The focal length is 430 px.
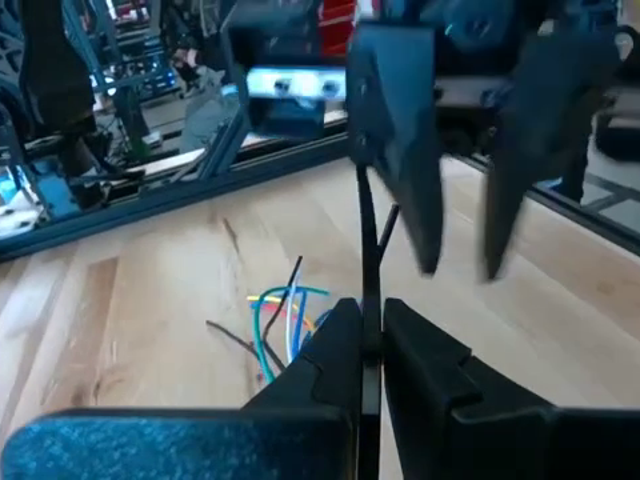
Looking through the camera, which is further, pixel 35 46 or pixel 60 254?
pixel 60 254

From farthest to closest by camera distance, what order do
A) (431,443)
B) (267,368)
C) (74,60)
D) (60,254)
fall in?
(60,254) > (74,60) > (267,368) > (431,443)

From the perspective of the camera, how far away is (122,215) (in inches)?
17.03

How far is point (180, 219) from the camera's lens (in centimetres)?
42.0

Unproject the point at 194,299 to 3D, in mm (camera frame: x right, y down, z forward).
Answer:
(-88, 41, 302)

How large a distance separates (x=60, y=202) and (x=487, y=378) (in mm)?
441

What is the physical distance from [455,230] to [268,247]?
0.142 metres

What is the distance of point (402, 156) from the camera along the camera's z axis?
13.3cm

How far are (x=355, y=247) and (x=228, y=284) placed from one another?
0.095 metres

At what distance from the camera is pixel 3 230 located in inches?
16.37

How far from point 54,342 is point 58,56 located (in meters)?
0.234

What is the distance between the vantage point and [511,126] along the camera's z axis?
0.134m

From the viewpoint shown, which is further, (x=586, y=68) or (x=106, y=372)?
(x=106, y=372)

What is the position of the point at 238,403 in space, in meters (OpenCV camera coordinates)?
(-0.041, 0.082, 0.216)

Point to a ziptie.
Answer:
[367, 247]

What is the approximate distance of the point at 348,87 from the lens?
0.157 meters

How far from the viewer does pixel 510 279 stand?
253 mm

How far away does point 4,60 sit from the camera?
0.341m
